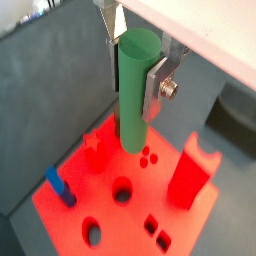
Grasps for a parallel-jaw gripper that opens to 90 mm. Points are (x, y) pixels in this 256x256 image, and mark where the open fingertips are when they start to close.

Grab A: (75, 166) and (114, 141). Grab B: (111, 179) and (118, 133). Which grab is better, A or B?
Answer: A

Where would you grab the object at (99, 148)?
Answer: [[80, 160], [110, 145]]

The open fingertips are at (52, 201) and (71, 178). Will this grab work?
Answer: Yes

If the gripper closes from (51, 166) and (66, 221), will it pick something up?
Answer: Yes

